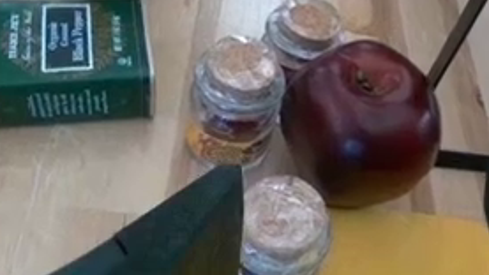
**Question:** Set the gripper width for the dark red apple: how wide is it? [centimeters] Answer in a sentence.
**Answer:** The real width of the dark red apple is roughly 6.4 centimeters.

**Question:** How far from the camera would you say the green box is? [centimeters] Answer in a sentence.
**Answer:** As far as I can tell, the green box is 25.4 centimeters from the camera.

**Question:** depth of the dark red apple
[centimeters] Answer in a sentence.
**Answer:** The camera's distance to the dark red apple comes out to 22.4 centimeters.

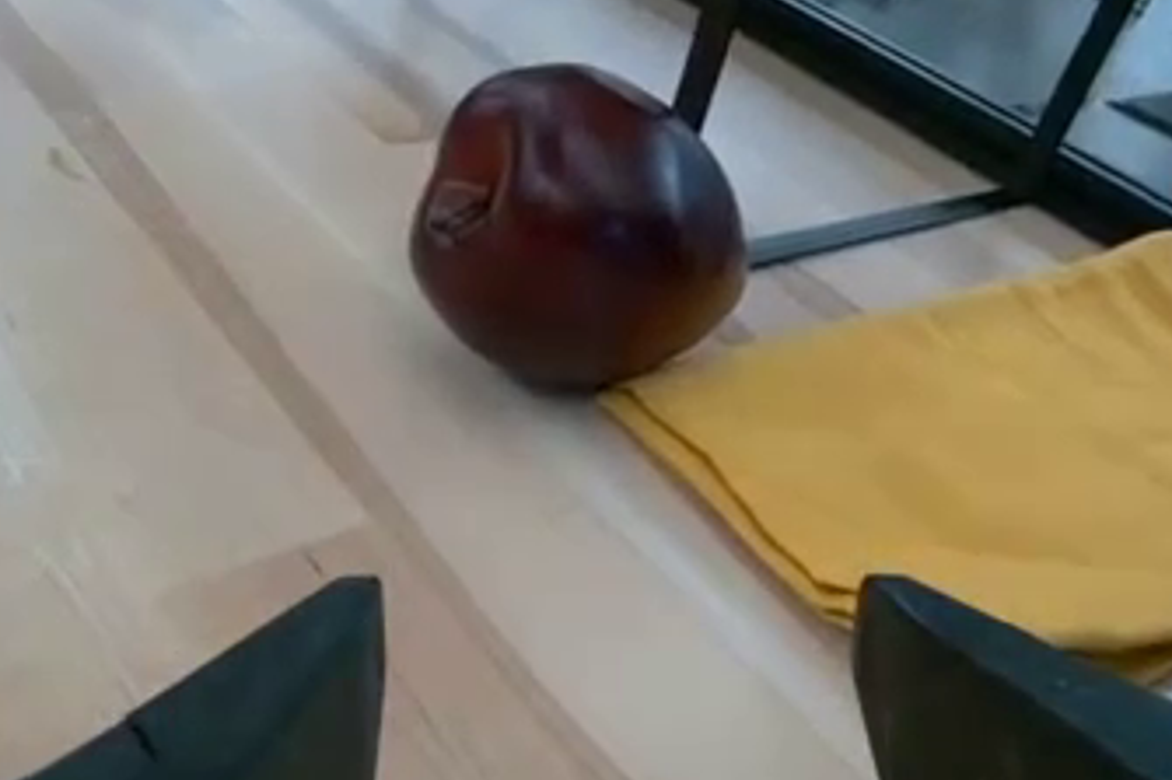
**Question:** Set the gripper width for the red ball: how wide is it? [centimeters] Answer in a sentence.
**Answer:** The real width of the red ball is roughly 7.2 centimeters.

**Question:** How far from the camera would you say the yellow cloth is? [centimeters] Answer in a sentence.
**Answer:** As far as I can tell, the yellow cloth is 28.3 centimeters from the camera.

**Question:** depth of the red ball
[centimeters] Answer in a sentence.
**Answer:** The camera's distance to the red ball comes out to 23.3 centimeters.

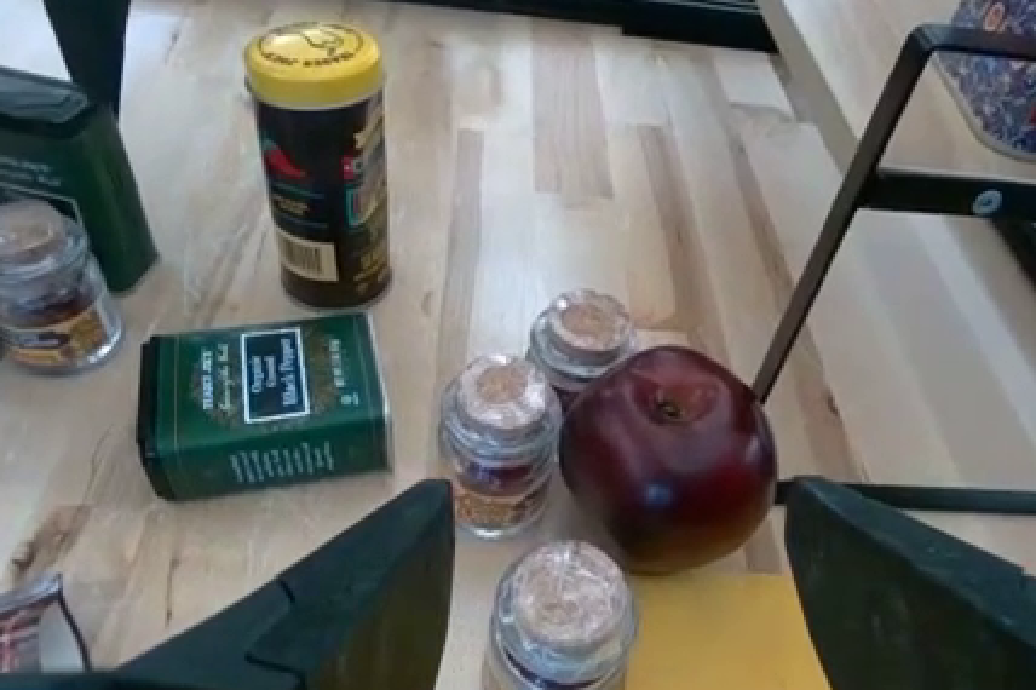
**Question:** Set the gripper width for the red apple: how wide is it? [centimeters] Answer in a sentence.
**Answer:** The real width of the red apple is roughly 6.2 centimeters.

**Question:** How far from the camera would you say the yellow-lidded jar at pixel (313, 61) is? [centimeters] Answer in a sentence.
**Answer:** As far as I can tell, the yellow-lidded jar at pixel (313, 61) is 27.2 centimeters from the camera.

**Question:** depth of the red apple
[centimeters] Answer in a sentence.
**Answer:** The camera's distance to the red apple comes out to 22.9 centimeters.

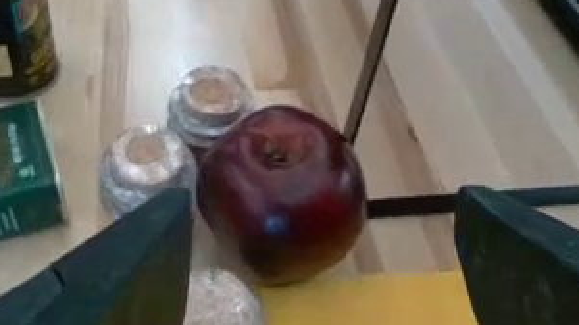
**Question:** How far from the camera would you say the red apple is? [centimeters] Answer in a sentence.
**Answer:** As far as I can tell, the red apple is 23.3 centimeters from the camera.

